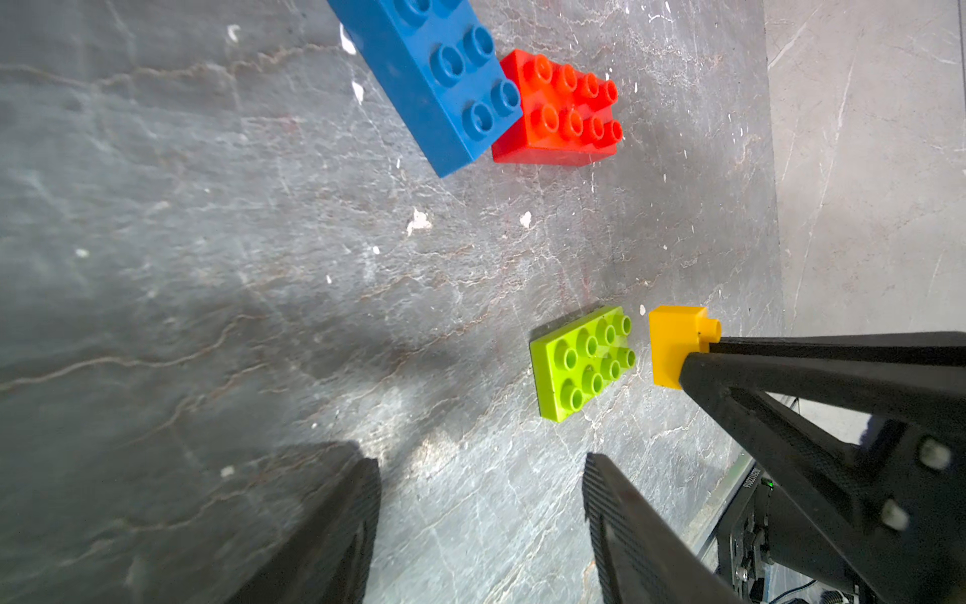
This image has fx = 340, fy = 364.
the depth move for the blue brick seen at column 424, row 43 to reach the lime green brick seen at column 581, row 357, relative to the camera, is farther
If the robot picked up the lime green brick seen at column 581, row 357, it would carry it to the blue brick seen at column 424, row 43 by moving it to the left in the frame.
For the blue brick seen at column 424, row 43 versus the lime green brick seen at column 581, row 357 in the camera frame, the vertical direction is up.
